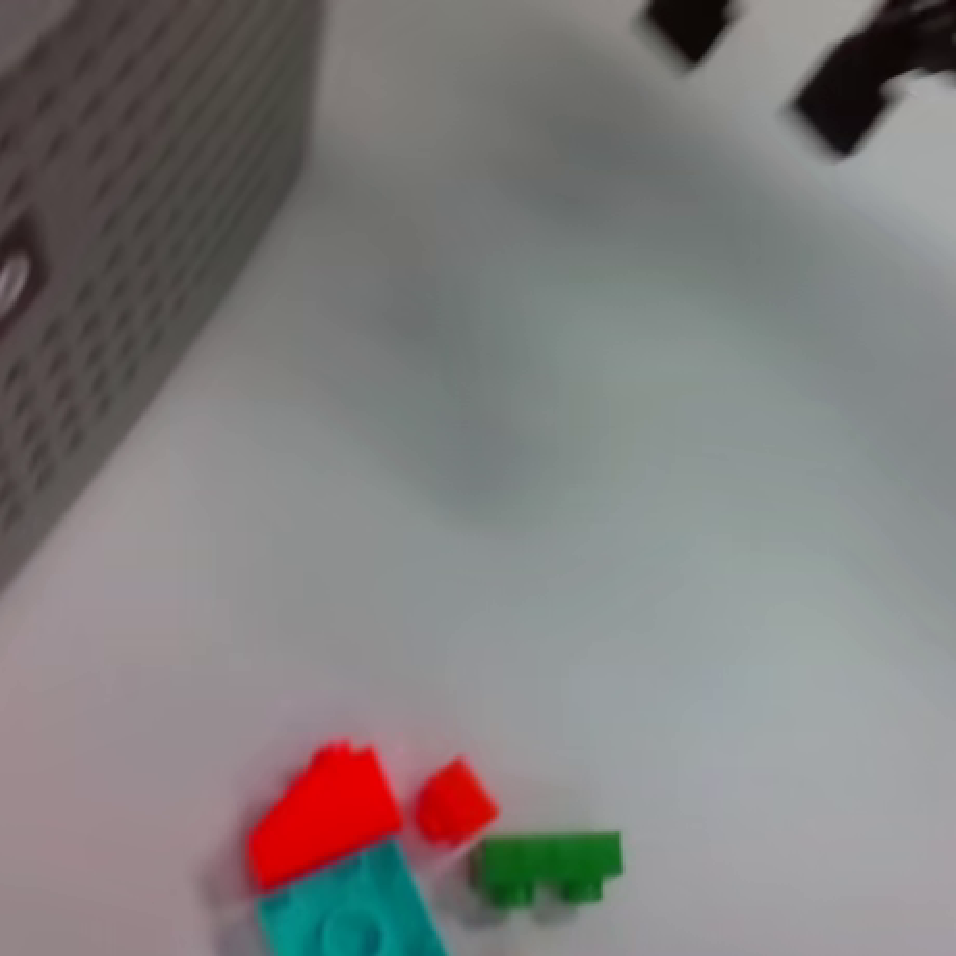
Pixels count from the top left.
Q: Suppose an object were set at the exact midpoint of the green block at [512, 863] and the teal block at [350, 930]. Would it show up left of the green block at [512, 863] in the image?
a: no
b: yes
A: b: yes
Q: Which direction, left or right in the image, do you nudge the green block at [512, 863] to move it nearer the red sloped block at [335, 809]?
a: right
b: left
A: b: left
